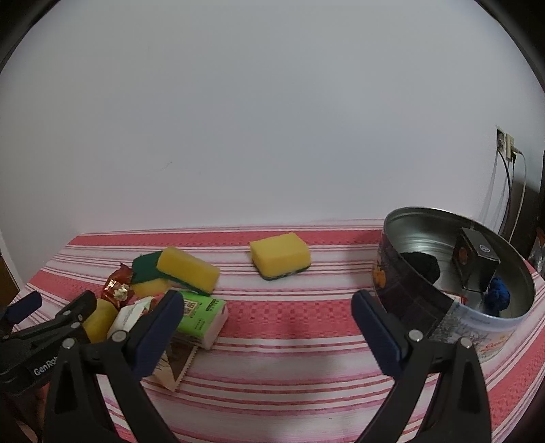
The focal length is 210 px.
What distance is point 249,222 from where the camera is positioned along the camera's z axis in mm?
399

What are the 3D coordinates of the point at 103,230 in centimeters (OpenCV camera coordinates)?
(-41.3, -0.6, 40.8)

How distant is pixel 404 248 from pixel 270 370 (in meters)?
0.257

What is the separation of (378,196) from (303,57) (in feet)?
0.988

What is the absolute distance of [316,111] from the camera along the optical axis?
304 mm

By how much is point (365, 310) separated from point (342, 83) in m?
0.360

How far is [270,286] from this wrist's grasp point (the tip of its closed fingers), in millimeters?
115

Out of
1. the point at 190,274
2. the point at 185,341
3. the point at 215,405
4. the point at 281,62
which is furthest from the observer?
the point at 281,62

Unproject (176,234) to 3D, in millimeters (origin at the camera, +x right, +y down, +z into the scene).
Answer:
(-173, 3, 376)

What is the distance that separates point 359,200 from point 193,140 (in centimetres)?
33.0

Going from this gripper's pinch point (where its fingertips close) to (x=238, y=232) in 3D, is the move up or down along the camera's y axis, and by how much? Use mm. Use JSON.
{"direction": "up", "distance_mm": 37}

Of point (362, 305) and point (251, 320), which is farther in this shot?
point (251, 320)

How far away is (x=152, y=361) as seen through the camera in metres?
0.063

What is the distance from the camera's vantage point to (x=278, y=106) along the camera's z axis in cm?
30.0

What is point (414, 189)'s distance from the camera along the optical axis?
36.7 cm

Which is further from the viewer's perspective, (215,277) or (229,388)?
(215,277)

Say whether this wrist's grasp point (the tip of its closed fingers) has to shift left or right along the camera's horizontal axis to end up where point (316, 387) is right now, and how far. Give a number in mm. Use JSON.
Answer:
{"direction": "right", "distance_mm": 38}

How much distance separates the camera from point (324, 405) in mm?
111

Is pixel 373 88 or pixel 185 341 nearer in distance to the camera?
pixel 185 341

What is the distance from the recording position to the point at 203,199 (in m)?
0.377

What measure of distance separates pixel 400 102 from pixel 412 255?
0.301 meters

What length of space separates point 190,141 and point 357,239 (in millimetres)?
333

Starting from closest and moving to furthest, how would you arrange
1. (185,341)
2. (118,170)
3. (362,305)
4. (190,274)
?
(362,305) → (185,341) → (190,274) → (118,170)

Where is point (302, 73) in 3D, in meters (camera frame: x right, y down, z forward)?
(0.060, -0.265, 0.271)

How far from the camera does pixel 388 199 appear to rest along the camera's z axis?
0.379 meters

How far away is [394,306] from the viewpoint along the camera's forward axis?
0.579 feet

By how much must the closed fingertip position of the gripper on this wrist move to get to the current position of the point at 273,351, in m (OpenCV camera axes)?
(0.005, 0.068, 0.034)
